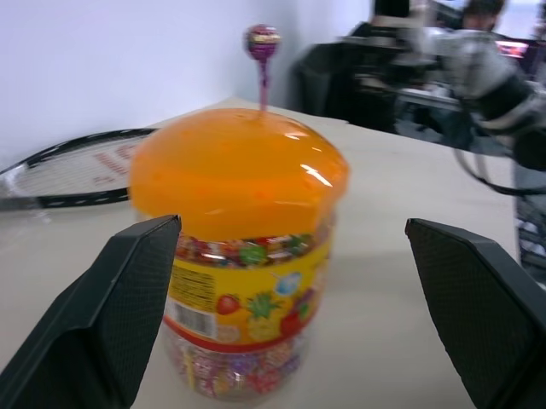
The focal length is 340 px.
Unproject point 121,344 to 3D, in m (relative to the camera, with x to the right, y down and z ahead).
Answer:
(-0.029, 0.027, 0.064)

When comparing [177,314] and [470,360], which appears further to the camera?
[177,314]

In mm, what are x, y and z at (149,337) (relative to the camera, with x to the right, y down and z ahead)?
(-28, 31, 77)

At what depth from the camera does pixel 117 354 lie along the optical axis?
0.062m

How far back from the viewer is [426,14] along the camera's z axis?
12.13 inches

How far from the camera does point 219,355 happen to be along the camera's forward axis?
217 mm

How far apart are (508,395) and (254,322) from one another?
0.151 meters

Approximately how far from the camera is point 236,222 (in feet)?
0.516

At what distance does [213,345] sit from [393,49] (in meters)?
0.308

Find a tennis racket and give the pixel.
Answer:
(68, 166)

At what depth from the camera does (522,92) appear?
346 millimetres

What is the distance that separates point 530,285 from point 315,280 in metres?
0.157

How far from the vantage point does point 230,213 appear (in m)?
0.155

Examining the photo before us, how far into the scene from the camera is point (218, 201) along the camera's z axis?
15.4cm

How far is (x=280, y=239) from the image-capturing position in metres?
0.174

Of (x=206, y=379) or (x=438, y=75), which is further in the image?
(x=438, y=75)

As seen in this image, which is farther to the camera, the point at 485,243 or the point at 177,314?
the point at 177,314

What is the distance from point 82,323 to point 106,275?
1.0 centimetres
